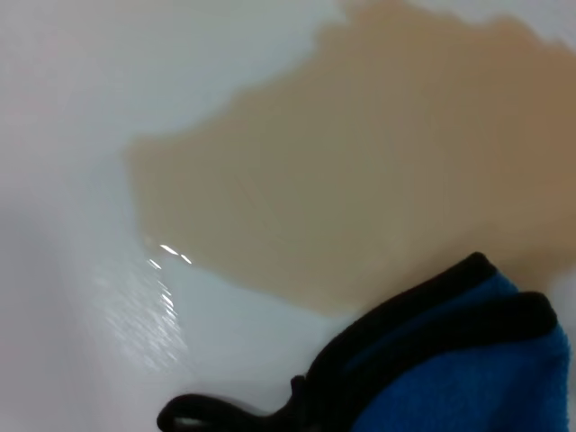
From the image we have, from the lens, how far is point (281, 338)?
0.205 m

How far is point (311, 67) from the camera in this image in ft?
0.689

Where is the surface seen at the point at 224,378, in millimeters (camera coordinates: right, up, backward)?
(-26, -61, -206)

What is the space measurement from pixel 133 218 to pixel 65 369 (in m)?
0.063

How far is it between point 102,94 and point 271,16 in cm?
7.3

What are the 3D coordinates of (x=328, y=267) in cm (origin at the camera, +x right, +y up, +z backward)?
(1.3, -1.9, -20.5)

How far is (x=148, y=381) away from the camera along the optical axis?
208mm

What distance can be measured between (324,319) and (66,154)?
0.392 feet

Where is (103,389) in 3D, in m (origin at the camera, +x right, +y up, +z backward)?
(-0.072, -0.065, -0.208)

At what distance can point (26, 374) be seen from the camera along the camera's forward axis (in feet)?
0.689

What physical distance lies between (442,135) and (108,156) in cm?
12.9

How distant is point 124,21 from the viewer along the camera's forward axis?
21.8 cm

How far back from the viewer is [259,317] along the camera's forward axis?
0.206 metres

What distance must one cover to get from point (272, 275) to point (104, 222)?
68 mm

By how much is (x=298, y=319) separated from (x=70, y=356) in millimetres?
88

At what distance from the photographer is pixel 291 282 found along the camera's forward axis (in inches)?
8.10

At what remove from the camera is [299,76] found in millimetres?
210

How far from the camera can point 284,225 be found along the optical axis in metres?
0.207
